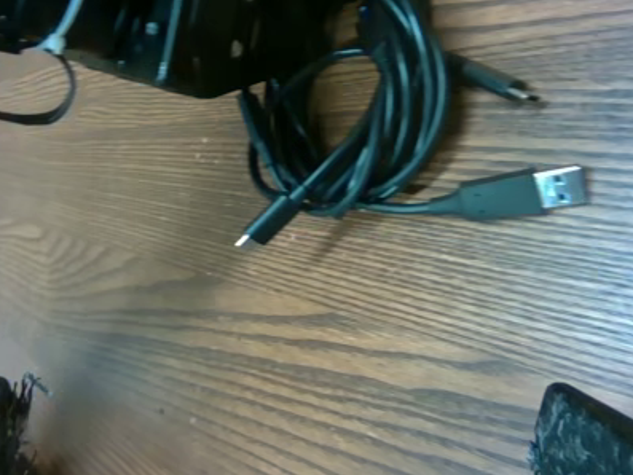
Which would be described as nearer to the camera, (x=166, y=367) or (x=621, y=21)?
(x=621, y=21)

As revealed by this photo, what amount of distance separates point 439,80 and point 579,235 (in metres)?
0.07

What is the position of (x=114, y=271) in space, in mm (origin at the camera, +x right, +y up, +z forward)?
(-147, -25, 369)

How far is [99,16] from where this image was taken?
155mm

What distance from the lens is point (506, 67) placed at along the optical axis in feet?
0.61

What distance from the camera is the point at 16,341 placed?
19.46 inches

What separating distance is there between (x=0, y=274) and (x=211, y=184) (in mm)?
382

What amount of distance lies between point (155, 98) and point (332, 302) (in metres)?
0.21

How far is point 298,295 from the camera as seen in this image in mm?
244

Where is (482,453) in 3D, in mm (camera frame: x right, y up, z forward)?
(56, -73, 182)

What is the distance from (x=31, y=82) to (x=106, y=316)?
32.3 cm

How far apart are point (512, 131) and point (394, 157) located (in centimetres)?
4.2

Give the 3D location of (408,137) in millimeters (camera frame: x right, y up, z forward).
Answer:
(34, 38, 196)

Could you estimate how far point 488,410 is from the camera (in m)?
0.18

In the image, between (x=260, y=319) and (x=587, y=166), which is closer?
(x=587, y=166)

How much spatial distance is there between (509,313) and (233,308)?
0.15 meters

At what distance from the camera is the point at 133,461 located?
1.081 ft

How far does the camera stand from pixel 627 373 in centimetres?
15.5

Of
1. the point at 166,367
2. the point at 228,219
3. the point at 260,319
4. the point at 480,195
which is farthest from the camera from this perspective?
the point at 166,367

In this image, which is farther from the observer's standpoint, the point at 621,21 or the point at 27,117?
the point at 27,117

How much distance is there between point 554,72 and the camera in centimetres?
17.5

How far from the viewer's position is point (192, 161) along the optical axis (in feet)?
1.03

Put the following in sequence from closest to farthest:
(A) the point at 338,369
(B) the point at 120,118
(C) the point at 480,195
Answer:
(C) the point at 480,195 → (A) the point at 338,369 → (B) the point at 120,118
